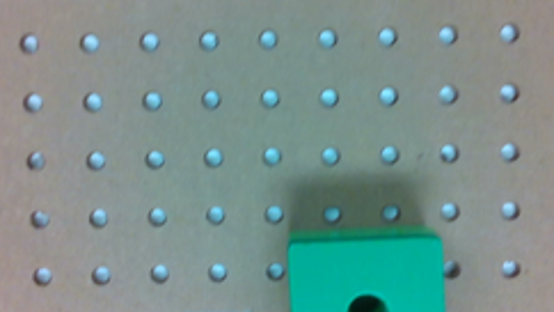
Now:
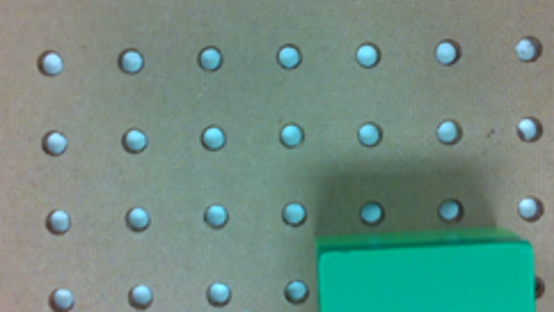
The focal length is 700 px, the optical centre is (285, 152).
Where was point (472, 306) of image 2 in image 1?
[398, 283]
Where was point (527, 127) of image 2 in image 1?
[448, 151]
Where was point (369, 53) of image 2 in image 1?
[330, 96]
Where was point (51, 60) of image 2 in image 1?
[93, 100]
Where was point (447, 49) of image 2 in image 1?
[388, 93]
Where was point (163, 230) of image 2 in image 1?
[176, 225]
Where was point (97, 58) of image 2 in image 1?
[127, 99]
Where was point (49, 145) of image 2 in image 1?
[91, 162]
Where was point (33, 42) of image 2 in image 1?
[79, 86]
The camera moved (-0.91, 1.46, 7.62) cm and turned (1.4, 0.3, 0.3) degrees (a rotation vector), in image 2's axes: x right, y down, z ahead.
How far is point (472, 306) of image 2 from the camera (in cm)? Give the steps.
Same point in image 1: (398, 283)
Lens distortion: small
Without the rotation = (398, 283) rotated by (-1.4, -0.3, -0.3) degrees = (396, 300)
Parallax in x = 396 − 472 = -76 px
Pixels from centre = 396 − 285 = 111 px
Depth = (focal length × move right − pixels from centre × move ahead) / parallax = (700 × (-0.91) − 111 × 7.62) / (-76) = (-637 − 845.82) / (-76) = -1482.82 / (-76) = 19.5 cm
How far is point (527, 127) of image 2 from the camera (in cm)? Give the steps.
Same point in image 1: (448, 151)
Lens distortion: small
Without the rotation = (448, 151) rotated by (-1.4, -0.3, -0.3) degrees = (444, 167)
Parallax in x = 444 − 527 = -83 px
Pixels from centre = 444 − 285 = 159 px
Depth = (focal length × move right − pixels from centre × move ahead) / parallax = (700 × (-0.91) − 159 × 7.62) / (-83) = (-637 − 1211.58) / (-83) = -1848.58 / (-83) = 22.3 cm
